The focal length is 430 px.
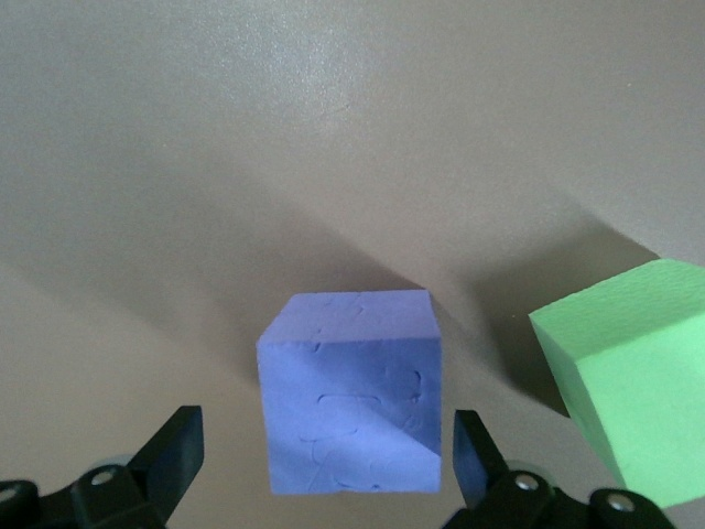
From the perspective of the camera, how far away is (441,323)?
196 mm

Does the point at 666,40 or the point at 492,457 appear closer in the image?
the point at 492,457

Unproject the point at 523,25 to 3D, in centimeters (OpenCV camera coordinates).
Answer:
(6.6, -9.6, 16.7)

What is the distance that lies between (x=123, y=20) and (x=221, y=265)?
0.368ft

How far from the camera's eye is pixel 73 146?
19.5 cm

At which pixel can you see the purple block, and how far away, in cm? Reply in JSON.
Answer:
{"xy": [354, 391], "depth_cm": 14.3}

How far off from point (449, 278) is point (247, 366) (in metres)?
0.107

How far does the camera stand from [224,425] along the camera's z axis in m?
0.218

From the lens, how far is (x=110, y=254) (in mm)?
204

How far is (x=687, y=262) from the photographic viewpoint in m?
0.181

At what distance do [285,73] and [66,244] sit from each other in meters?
0.134

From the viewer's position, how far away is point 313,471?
15.1cm

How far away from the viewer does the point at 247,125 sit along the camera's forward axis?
18.5 cm

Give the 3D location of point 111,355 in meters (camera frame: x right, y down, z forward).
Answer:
(-0.124, 0.044, 0.216)

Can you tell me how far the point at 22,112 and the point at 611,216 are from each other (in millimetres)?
266

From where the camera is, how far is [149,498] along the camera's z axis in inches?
4.41

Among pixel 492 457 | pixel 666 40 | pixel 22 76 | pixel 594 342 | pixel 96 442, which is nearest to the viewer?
pixel 492 457

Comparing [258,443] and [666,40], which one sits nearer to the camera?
[666,40]
